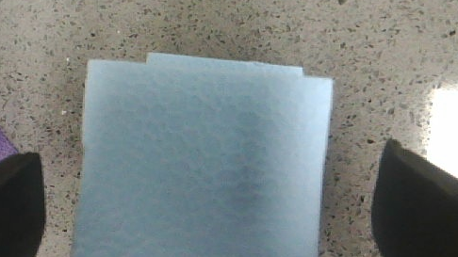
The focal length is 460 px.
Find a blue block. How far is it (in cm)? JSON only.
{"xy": [200, 205], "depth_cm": 10.5}
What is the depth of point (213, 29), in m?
0.236
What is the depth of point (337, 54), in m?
0.220
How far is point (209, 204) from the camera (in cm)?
10.4
